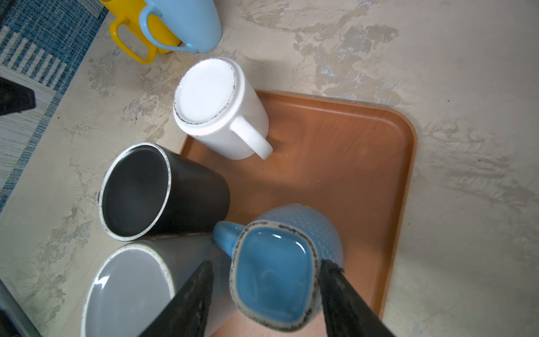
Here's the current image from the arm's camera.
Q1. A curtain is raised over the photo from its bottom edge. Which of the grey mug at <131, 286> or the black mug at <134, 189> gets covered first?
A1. the grey mug

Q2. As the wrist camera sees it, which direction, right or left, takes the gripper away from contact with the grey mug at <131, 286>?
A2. right

